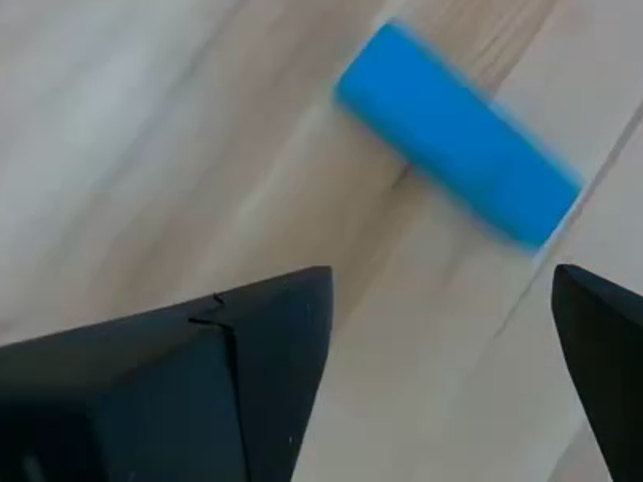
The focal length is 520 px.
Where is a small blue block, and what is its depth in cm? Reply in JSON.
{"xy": [403, 93], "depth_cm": 14.1}
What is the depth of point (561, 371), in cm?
17.0
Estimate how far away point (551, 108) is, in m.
0.17
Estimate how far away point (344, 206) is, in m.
0.15
